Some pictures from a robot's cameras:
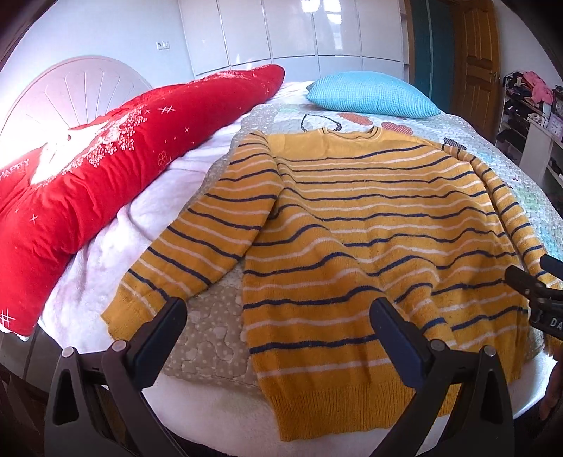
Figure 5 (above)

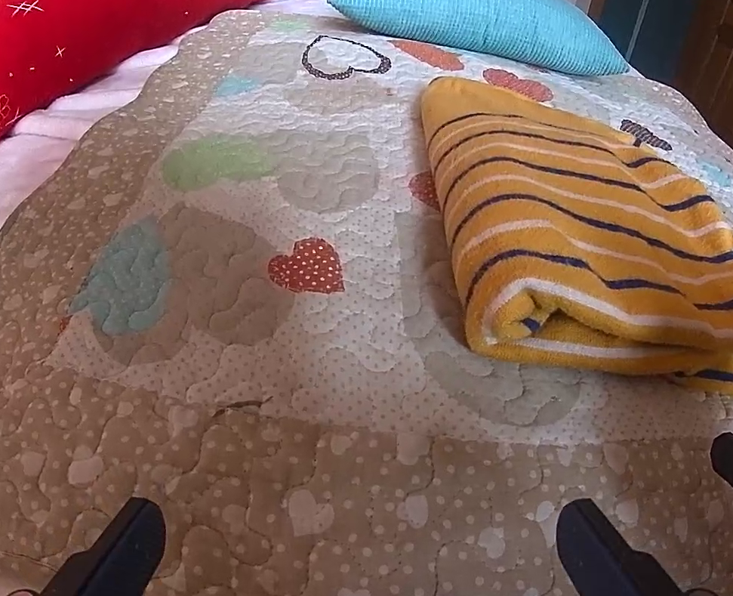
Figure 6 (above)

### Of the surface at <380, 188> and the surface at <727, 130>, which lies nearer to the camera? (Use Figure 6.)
the surface at <380, 188>

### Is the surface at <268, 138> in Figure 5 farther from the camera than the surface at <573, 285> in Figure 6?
yes

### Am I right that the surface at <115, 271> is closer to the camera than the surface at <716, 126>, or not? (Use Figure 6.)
yes

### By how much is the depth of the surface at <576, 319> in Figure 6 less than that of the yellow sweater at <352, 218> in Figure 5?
7.3 centimetres

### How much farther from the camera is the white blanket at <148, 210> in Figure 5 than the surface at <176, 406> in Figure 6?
16.7 centimetres

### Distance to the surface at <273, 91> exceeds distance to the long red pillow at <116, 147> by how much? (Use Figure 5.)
50.9 centimetres

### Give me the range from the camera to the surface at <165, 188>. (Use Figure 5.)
39.2 centimetres

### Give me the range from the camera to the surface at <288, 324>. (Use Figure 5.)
16.5 centimetres

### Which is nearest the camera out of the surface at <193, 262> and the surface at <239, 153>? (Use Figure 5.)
the surface at <193, 262>

